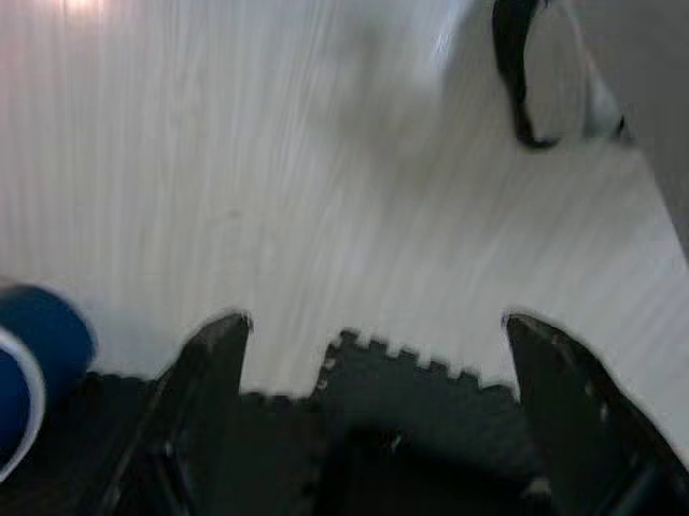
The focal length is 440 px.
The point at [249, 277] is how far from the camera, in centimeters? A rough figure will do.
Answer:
Around 66 centimeters.
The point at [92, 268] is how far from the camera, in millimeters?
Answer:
Around 694 millimeters.
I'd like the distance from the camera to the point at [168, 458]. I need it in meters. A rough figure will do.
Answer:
Around 0.06 meters.
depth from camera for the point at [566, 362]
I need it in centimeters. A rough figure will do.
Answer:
Around 8 centimeters.
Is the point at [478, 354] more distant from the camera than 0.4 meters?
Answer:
Yep.
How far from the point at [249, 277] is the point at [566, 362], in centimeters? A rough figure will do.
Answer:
Around 60 centimeters.
